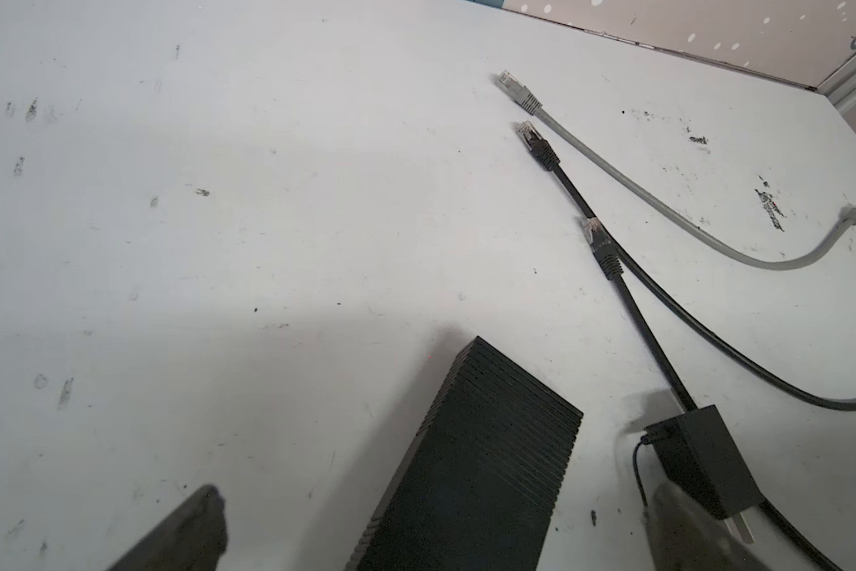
If the image is cropped to the columns between its left edge and the black power adapter located at <701, 465>'s center, is the switch located at <460, 513>'s center inside the crop? -> yes
If this photo were mirrored left-to-right, would the black power adapter located at <701, 465> then appear to the right of the switch located at <460, 513>? -> no
